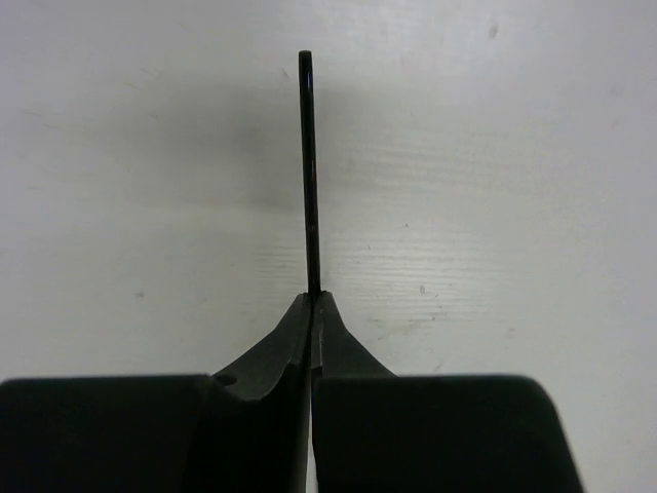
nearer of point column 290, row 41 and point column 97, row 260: point column 290, row 41
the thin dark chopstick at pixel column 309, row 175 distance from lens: 0.194 metres
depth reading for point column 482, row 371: 0.241 metres
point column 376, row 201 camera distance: 0.201 metres
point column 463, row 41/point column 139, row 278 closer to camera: point column 463, row 41
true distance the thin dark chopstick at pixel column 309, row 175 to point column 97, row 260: 0.120 metres
